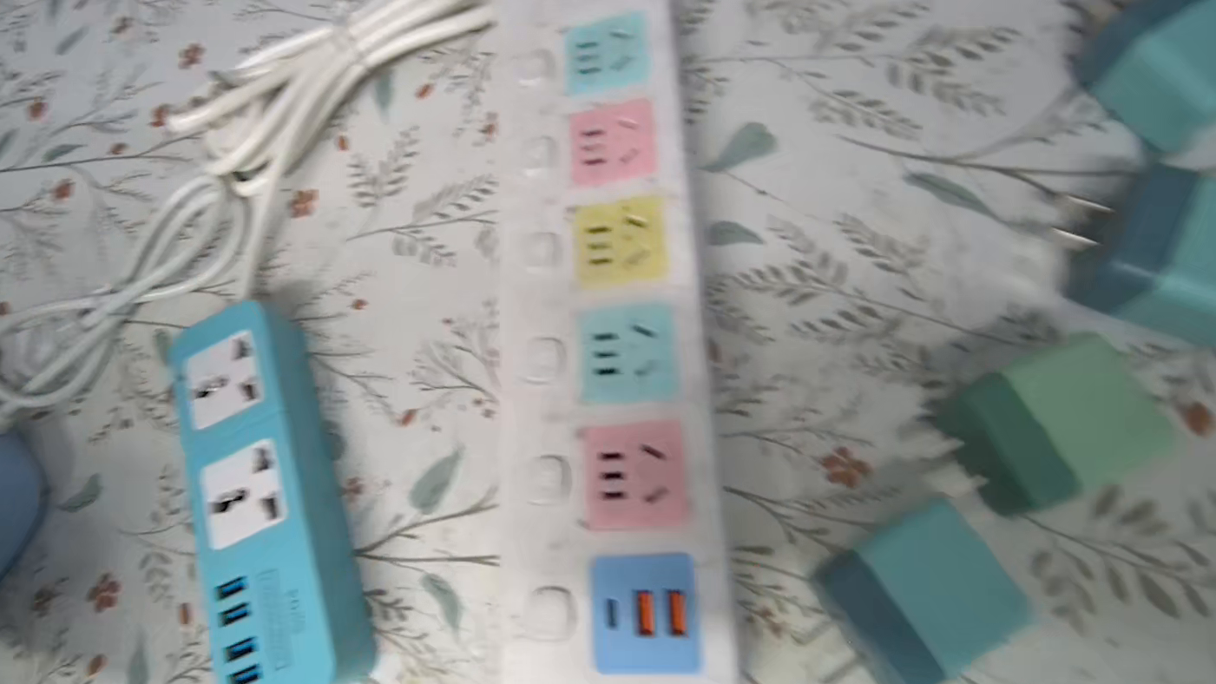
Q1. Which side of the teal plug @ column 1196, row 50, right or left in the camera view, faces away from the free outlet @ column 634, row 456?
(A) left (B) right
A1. B

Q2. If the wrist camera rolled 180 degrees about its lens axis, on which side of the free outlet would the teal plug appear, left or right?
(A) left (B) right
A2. A

